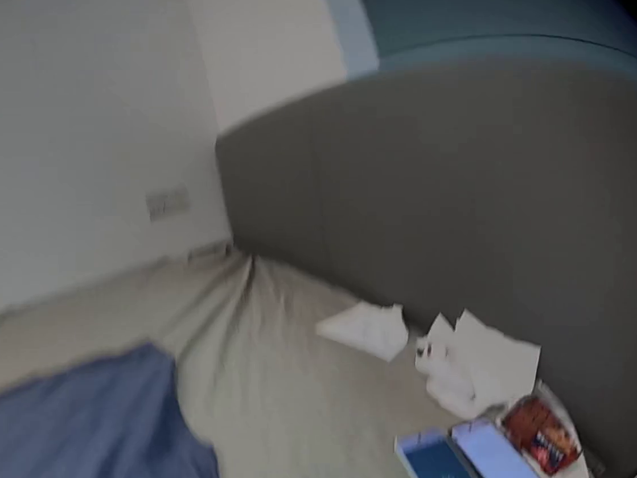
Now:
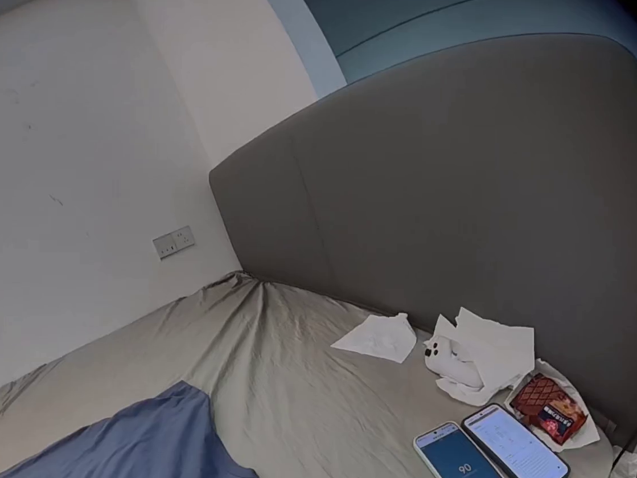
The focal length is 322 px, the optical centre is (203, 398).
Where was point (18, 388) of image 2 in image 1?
out of view
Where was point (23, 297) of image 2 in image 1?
[2, 236]
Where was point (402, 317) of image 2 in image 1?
[396, 309]
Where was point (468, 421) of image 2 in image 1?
[456, 433]
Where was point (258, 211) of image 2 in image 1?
[262, 182]
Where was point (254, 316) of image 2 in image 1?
[237, 287]
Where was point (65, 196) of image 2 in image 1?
[64, 137]
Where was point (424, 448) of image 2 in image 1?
[406, 454]
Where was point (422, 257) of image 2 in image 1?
[429, 253]
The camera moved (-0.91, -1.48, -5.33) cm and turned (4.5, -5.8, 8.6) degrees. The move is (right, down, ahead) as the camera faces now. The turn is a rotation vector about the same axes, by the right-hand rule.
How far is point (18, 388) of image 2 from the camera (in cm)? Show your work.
Match in image 1: out of view, so can't triangulate
Estimated depth ≈ 127.1 cm
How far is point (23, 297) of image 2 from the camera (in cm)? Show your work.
Match in image 1: (2, 236)
Lens distortion: too large to triangulate
Estimated depth ≈ 125.4 cm
